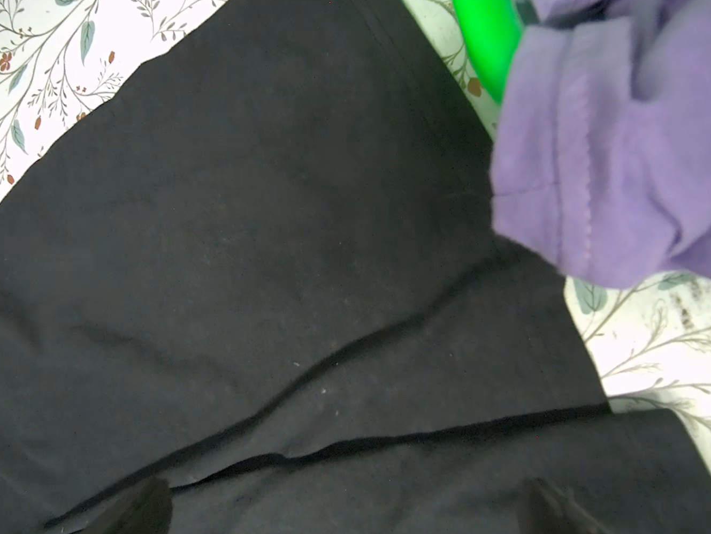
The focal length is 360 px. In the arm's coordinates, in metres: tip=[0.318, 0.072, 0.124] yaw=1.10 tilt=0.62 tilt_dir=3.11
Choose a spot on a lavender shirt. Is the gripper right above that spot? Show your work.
Lavender shirt: at (686, 143)
Spot straight below the gripper: (401, 406)
Error right in the picture ≈ 0.073 m
Error up in the picture ≈ 0.074 m
Picture right, in the arm's axes = (cos(yaw), sin(yaw)) = (cos(1.10), sin(1.10)) = (0.454, 0.891)
Picture up, in the arm's axes = (-sin(yaw), cos(yaw)) = (-0.891, 0.454)
Move = error right × picture right + error up × picture up = 0.073 × (0.454, 0.891) + 0.074 × (-0.891, 0.454) = (-0.033, 0.099) m
Target = tip + move = (0.318, 0.072) + (-0.033, 0.099) = (0.285, 0.171) m
Distance to move = √((-0.033)² + 0.099²) = 0.104 m
Lined up (within 0.02 m)? 0.104 ≥ 0.02, so no
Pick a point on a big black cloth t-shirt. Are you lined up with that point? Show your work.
Big black cloth t-shirt: at (237, 306)
Spot straight below the gripper: (401, 406)
Error right in the picture ≈ -0.105 m
Error up in the picture ≈ 0.053 m
Picture right, in the arm's axes = (cos(yaw), sin(yaw)) = (cos(1.10), sin(1.10)) = (0.454, 0.891)
Picture up, in the arm's axes = (-sin(yaw), cos(yaw)) = (-0.891, 0.454)
Move = error right × picture right + error up × picture up = -0.105 × (0.454, 0.891) + 0.053 × (-0.891, 0.454) = (-0.095, -0.069) m
Target = tip + move = (0.318, 0.072) + (-0.095, -0.069) = (0.223, 0.003) m
Distance to move = √((-0.095)² + (-0.069)²) = 0.117 m
Lined up (within 0.02 m)? 0.117 ≥ 0.02, so no
